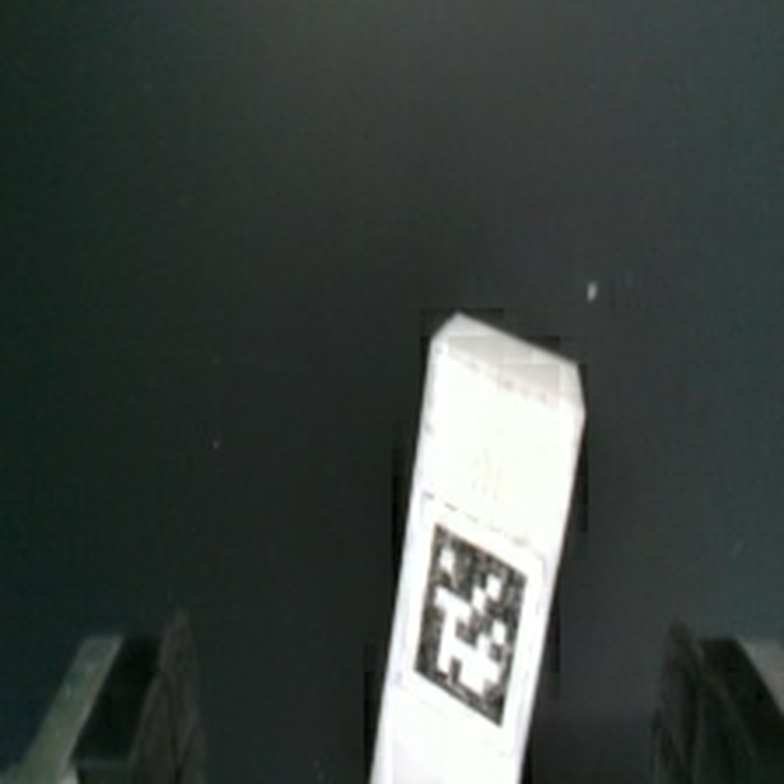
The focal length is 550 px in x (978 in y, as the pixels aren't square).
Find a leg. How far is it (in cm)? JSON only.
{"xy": [481, 526], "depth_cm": 11.4}
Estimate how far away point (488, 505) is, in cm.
11.3
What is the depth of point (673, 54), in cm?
12.2
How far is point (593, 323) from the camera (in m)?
0.133
